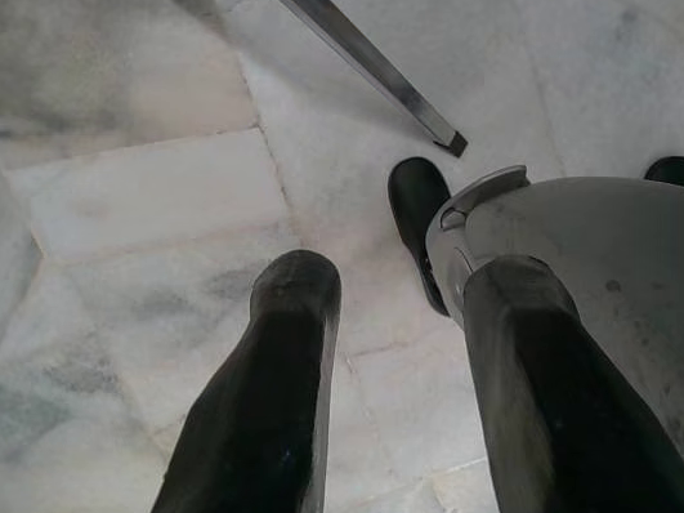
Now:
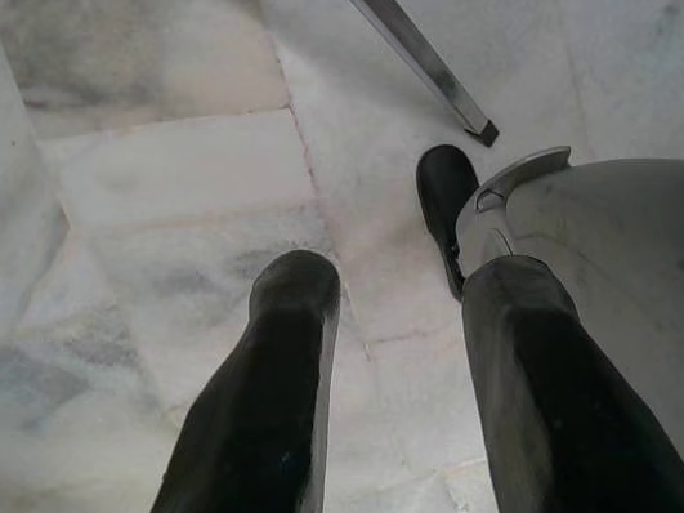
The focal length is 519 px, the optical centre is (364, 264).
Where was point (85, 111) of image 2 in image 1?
[52, 139]
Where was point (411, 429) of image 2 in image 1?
[396, 439]
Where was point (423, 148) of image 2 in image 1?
[393, 162]
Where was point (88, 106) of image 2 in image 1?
[54, 134]
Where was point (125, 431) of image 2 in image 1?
[110, 457]
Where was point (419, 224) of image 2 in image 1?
[393, 237]
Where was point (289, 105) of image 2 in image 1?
[258, 124]
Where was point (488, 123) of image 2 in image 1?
[456, 134]
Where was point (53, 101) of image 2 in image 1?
[18, 130]
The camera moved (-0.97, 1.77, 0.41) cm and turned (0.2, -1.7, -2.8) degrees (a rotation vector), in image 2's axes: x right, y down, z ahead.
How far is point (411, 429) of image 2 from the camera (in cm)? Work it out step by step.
Match in image 1: (396, 439)
Lens distortion: small
Corrected for the turn = (396, 439) rotated by (-0.2, 1.7, 2.8) degrees = (403, 443)
Shift in y = 443 - 429 = 14 px
Pixels from centre = 443 - 264 = 179 px
Depth = (focal length × move down - pixels from centre × move ahead) / shift = (519 × 1.77 - 179 × 0.41) / 14 = (918.63 - 73.39) / 14 = 845.24 / 14 = 60.4 cm
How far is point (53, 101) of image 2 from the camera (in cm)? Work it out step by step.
Match in image 1: (18, 130)
Lens distortion: too large to triangulate
Depth by eye ≈ 55.5 cm
